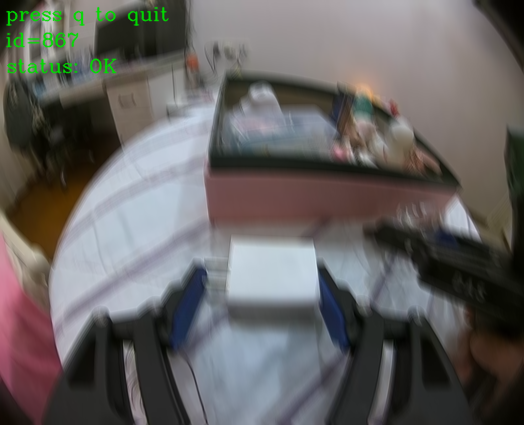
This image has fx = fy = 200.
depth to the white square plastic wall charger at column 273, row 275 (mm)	102
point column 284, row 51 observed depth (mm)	925
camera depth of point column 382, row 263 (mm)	136
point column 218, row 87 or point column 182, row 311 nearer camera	point column 182, row 311
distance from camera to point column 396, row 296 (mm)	118
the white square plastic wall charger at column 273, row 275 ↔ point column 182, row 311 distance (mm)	50
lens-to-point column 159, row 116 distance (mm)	906
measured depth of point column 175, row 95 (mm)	979
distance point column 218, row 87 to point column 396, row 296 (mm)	1444
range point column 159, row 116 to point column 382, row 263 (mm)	1147
